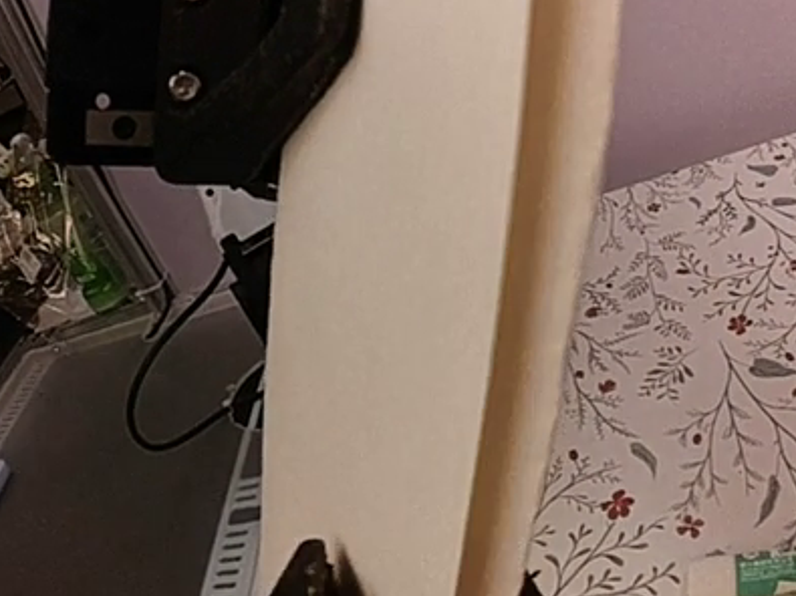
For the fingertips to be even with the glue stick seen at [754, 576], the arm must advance 10.1 centimetres.
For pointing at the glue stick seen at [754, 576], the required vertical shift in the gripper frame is down.
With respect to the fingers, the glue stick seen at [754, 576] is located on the right.
